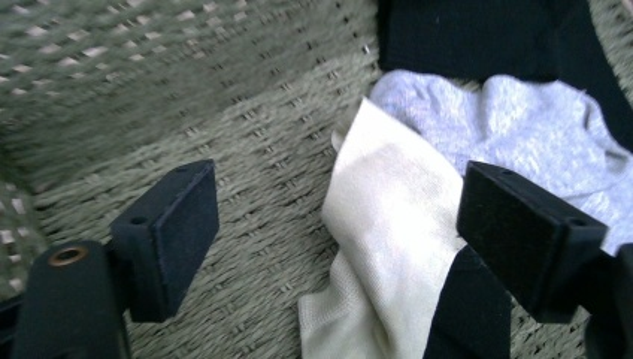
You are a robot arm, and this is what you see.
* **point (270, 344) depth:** 15.3 centimetres
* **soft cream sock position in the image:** (381, 225)
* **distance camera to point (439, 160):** 14.6 centimetres
